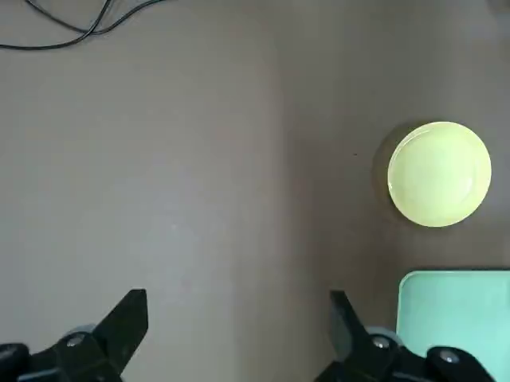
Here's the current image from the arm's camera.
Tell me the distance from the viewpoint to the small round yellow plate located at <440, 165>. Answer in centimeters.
55
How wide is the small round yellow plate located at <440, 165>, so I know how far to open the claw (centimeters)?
18
